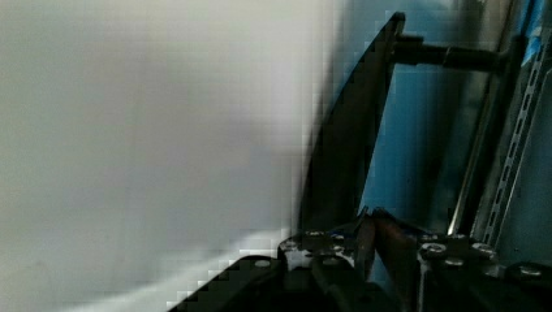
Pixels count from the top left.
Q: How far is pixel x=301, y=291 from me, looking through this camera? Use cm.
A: 10.4 centimetres.
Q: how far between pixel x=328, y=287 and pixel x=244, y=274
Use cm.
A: About 2.6 centimetres apart.
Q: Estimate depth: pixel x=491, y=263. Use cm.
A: Pixel x=491, y=263 sits about 11.1 centimetres away.
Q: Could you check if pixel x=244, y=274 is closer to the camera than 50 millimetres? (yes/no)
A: no
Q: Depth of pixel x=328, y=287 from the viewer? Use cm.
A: It's roughly 8.5 centimetres from the lens.
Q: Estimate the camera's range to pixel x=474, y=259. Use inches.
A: 4.5 inches from the camera.
